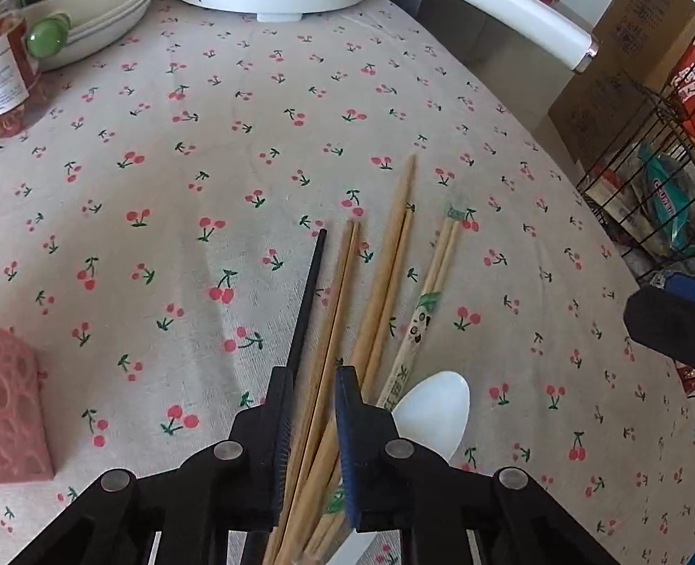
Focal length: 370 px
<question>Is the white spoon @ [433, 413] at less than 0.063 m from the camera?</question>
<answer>No</answer>
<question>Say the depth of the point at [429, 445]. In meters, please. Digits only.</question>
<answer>0.152</answer>
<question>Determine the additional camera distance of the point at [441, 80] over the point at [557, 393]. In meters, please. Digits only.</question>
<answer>0.103</answer>
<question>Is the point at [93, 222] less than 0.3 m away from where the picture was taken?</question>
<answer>Yes</answer>
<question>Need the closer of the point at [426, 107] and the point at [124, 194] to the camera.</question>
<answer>point at [124, 194]</answer>
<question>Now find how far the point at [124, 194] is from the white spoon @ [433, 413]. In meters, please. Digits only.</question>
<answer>0.199</answer>
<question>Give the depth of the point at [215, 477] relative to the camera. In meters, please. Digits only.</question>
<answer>0.067</answer>
